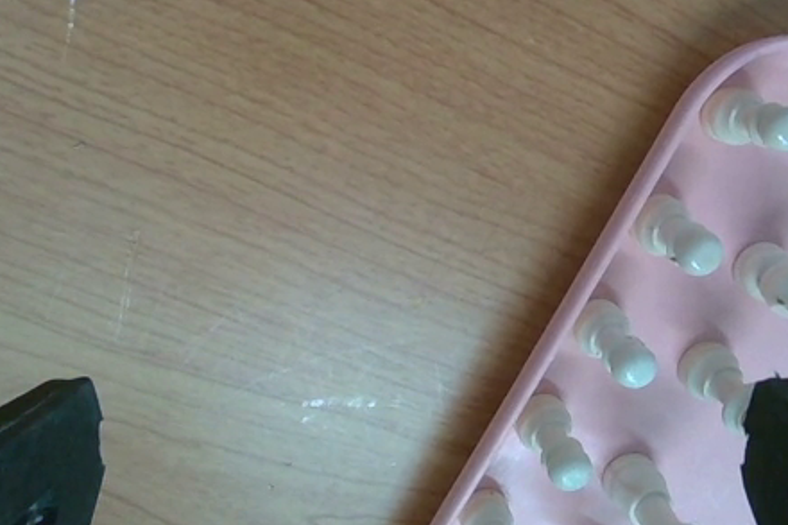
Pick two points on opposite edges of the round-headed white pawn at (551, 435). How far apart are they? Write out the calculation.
Actual span ≈ 2.7 cm
Opposite edges: (529, 401), (584, 485)
Apparent span = √((584 − 529)² + (485 − 401)²) = 100 px
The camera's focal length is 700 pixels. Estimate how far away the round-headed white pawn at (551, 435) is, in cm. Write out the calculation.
Depth = focal length × actual span ÷ apparent span = 700 × 2.7 ÷ 100 = 18.9 cm
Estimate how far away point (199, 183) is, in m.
0.173
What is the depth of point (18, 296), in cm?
17.2
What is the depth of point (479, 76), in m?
0.178
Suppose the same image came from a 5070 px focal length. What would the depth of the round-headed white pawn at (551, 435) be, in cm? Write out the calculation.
Depth = focal length × actual span ÷ apparent span = 5070 × 2.7 ÷ 100 = 136.9 cm
